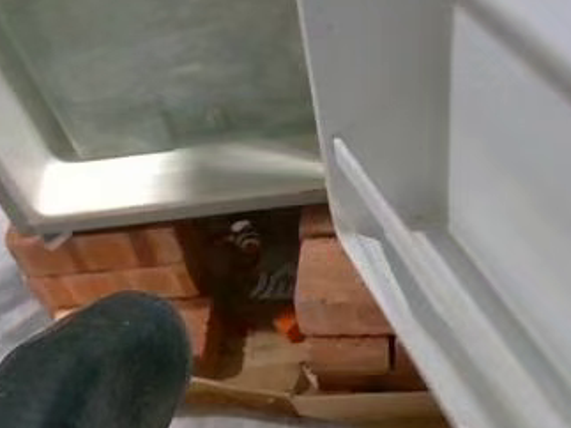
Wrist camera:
When you look at this photo, can you tell me which of the two, pixel [41, 271] or pixel [326, 98], is positioned farther away from the camera that took it? Use a full sentence. Answer: From the camera's viewpoint, the farther of pixel [41, 271] and pixel [326, 98] is pixel [41, 271].
I'm wondering how far pixel [152, 92] is from pixel [439, 213]. (Unit: inches) Use a full sentence. Answer: Between pixel [439, 213] and pixel [152, 92], the distance is 14.1 inches.
Give me the depth of pixel [184, 241]. (Unit: inches) Use a full sentence. Answer: The z-distance from the camera to pixel [184, 241] is 34.2 inches.
Which one is less deep in the scene, pixel [152, 92] or pixel [327, 103]? Use a full sentence. Answer: Between pixel [152, 92] and pixel [327, 103], the one that comes first in depth is pixel [327, 103].
Looking at this photo, would you say pixel [439, 213] is nearer to the camera than pixel [15, 241]? (Y/N) Answer: Y
